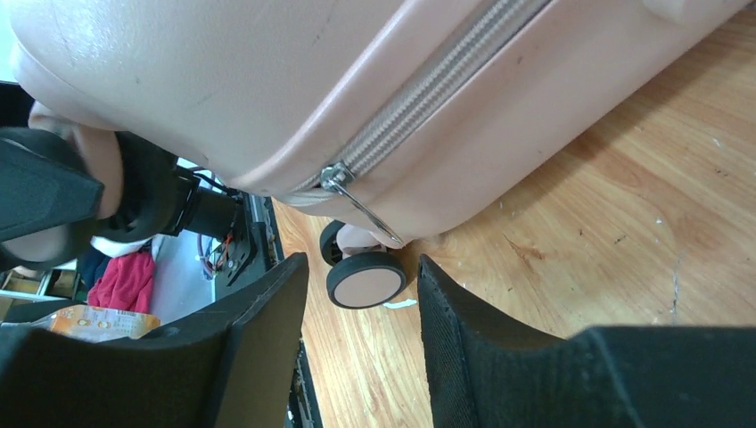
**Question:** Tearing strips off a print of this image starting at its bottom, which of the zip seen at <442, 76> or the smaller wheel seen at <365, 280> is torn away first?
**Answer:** The smaller wheel

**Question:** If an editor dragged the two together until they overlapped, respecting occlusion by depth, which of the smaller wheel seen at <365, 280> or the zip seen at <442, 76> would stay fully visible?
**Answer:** The zip

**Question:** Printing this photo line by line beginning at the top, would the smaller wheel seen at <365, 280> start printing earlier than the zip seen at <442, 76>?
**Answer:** No

